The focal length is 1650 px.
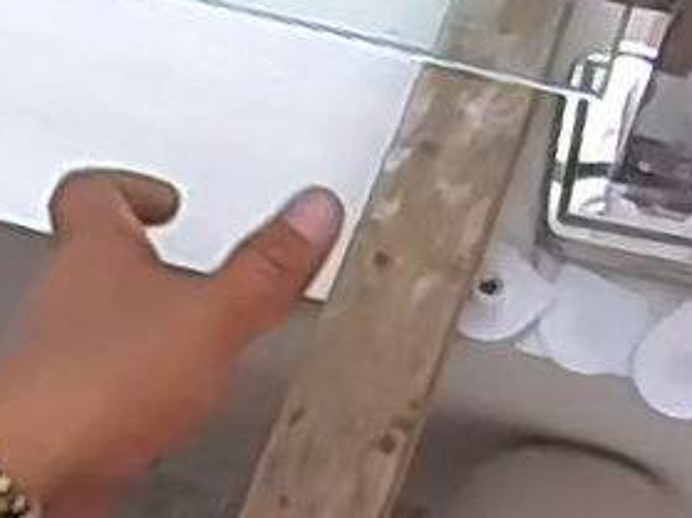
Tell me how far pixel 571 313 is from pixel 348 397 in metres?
0.108

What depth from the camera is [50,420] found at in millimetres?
420

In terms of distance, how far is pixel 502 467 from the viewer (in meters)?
0.672

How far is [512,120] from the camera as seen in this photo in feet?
1.831

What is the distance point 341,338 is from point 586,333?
10.6 cm

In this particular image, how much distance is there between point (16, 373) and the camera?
16.63 inches

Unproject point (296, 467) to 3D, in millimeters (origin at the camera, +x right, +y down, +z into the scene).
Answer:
(-15, 65, 515)

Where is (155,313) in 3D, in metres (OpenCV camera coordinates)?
(-0.051, 0.015, 0.449)

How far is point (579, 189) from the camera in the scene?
23.09 inches

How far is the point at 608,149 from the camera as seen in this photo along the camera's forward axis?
0.587 meters

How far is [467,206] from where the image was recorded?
547mm

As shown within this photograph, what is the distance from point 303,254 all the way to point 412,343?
63 mm

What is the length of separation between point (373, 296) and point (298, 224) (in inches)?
2.21

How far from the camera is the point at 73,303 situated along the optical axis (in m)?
0.448

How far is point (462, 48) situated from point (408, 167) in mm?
49

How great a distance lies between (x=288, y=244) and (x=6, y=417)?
0.106m

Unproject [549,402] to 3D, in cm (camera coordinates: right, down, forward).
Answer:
(10.2, 7.2, 82.6)

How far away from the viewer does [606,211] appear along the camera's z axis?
22.85 inches
